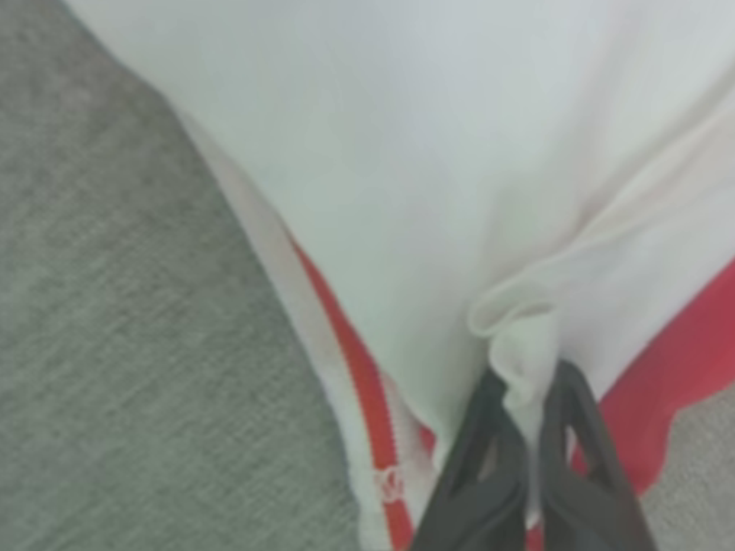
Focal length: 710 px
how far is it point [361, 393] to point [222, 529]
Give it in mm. 32
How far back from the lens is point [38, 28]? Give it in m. 0.108
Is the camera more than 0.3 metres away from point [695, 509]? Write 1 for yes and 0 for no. 0
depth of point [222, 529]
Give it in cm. 11.9
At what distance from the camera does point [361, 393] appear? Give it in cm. 11.4
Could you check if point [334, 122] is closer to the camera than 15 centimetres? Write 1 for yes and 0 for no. 1
